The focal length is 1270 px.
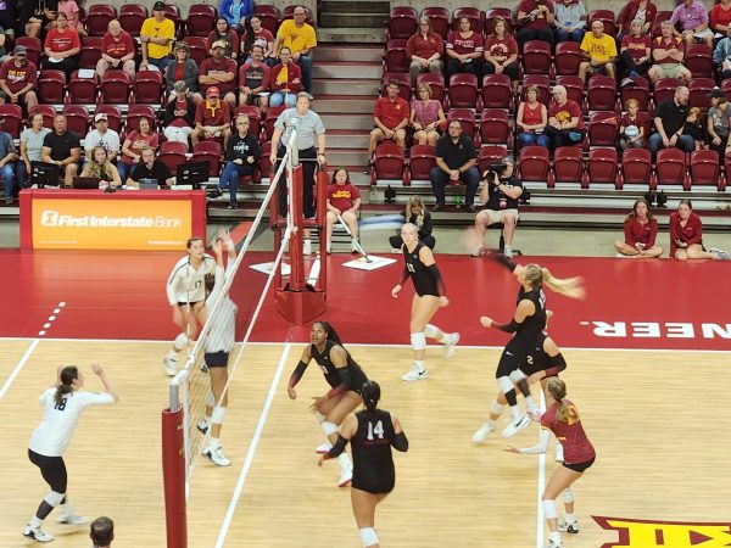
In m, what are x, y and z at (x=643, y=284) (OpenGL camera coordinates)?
(4.14, -0.15, -18.91)

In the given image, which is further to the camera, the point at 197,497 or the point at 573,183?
the point at 573,183

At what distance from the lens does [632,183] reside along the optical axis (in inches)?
875

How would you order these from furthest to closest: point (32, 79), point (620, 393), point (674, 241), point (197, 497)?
point (32, 79)
point (674, 241)
point (620, 393)
point (197, 497)

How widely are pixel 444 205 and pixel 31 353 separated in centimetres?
839

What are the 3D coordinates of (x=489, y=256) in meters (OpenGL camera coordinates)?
(1.97, 0.28, -20.25)

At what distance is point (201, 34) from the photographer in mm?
25516

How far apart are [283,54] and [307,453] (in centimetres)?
1146

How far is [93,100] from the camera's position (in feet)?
79.3

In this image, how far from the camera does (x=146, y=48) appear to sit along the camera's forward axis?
24.5m

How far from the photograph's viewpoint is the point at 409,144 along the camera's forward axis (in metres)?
23.1

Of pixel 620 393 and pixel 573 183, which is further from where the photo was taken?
pixel 573 183

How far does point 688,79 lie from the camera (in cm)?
2362

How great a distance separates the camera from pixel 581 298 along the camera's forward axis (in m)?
18.3

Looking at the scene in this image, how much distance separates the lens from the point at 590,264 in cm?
1989

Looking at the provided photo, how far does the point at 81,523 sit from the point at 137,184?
10090mm

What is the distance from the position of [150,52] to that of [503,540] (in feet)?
49.9

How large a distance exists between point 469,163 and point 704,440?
28.6ft

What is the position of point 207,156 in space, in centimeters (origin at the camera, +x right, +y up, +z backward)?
(-278, 207, -2241)

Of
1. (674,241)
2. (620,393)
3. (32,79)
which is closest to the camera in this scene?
(620,393)

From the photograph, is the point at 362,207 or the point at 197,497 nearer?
the point at 197,497

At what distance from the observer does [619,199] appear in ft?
73.4

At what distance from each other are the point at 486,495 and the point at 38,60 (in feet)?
51.5
